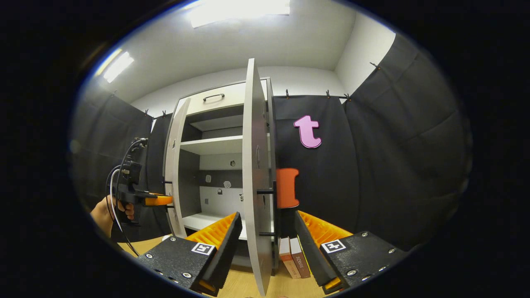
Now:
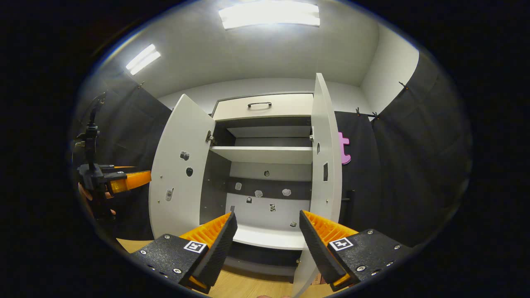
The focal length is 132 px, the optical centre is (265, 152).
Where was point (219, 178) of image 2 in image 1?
[190, 173]
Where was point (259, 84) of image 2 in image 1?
[229, 76]
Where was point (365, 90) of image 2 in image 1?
[339, 74]
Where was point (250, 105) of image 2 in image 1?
[205, 99]
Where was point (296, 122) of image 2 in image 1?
hidden
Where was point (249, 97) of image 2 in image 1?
[205, 91]
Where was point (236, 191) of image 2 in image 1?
[207, 183]
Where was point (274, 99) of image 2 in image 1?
[227, 90]
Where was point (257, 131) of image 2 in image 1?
[217, 123]
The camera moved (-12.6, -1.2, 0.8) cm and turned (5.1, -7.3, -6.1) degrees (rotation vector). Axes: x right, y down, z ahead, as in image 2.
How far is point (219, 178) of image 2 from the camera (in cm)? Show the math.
In image 1: (190, 173)
Lens distortion: too large to triangulate
Estimated depth ~ 76.5 cm
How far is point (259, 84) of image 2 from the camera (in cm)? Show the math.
In image 1: (229, 76)
Lens distortion: too large to triangulate
Estimated depth ~ 235.7 cm
